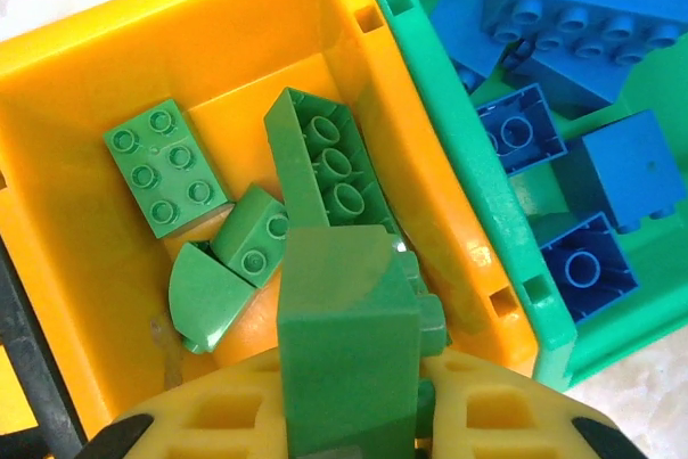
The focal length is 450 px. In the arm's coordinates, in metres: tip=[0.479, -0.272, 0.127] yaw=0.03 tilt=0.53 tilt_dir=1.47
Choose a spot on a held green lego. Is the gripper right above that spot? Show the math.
Held green lego: pixel (347, 344)
Going straight down, the gripper lands at: (360, 368)
Error right in the picture ≈ -0.005 m
Error up in the picture ≈ 0.013 m
Picture right, in the arm's axes = (cos(yaw), sin(yaw)) = (cos(0.03), sin(0.03)) = (1.000, 0.030)
Picture up, in the arm's axes = (-sin(yaw), cos(yaw)) = (-0.030, 1.000)
Move = error right × picture right + error up × picture up = -0.005 × (1.000, 0.030) + 0.013 × (-0.030, 1.000) = (-0.005, 0.013) m
Target = tip + move = (0.479, -0.272) + (-0.005, 0.013) = (0.474, -0.259) m
Distance to move = √((-0.005)² + 0.013²) = 0.014 m
Lined up (within 0.02 m)? 0.014 < 0.02, so yes
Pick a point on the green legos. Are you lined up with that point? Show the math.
Green legos: pixel (161, 167)
Going straight down, the gripper lands at: (360, 368)
Error right in the picture ≈ -0.072 m
Error up in the picture ≈ 0.054 m
Picture right, in the arm's axes = (cos(yaw), sin(yaw)) = (cos(0.03), sin(0.03)) = (1.000, 0.030)
Picture up, in the arm's axes = (-sin(yaw), cos(yaw)) = (-0.030, 1.000)
Move = error right × picture right + error up × picture up = -0.072 × (1.000, 0.030) + 0.054 × (-0.030, 1.000) = (-0.074, 0.052) m
Target = tip + move = (0.479, -0.272) + (-0.074, 0.052) = (0.405, -0.220) m
Distance to move = √((-0.074)² + 0.052²) = 0.090 m
Lined up (within 0.02 m)? 0.090 ≥ 0.02, so no
